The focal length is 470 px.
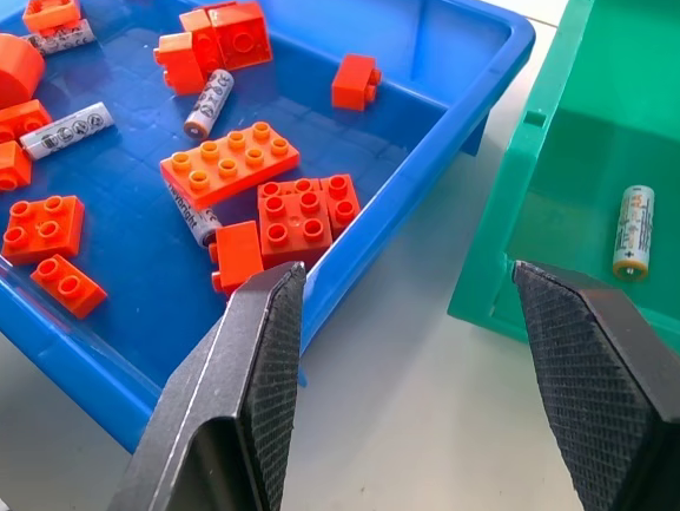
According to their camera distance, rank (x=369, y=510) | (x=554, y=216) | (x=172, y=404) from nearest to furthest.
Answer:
(x=172, y=404) → (x=369, y=510) → (x=554, y=216)

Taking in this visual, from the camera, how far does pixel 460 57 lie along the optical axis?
24.5 centimetres

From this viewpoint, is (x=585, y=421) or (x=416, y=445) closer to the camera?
(x=585, y=421)

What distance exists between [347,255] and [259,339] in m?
0.091

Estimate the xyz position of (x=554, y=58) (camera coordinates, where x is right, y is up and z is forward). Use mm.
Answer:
(94, 86, 201)

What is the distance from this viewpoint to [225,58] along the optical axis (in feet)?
0.954

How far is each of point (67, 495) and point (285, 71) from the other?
24.8 centimetres

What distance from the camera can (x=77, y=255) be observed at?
0.222 m

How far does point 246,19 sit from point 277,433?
0.885 feet

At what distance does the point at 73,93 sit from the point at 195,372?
0.966 feet

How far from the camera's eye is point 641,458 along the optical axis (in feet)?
0.192

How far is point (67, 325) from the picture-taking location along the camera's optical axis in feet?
0.661

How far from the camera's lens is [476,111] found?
0.196 metres

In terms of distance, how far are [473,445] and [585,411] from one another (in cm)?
12.2

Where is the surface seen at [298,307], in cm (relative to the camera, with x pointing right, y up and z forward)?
(-0.8, -1.0, 9.3)

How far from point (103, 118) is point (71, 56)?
8.5 cm

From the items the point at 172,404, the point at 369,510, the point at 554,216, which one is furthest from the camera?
the point at 554,216

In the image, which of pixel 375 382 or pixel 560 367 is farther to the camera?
pixel 375 382

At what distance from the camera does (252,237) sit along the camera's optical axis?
20.3cm

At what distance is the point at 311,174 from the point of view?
0.248 metres

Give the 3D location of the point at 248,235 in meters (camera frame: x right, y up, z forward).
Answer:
(-0.040, 0.009, 0.204)

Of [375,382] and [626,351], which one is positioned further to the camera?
[375,382]

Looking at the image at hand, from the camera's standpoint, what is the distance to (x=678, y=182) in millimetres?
244
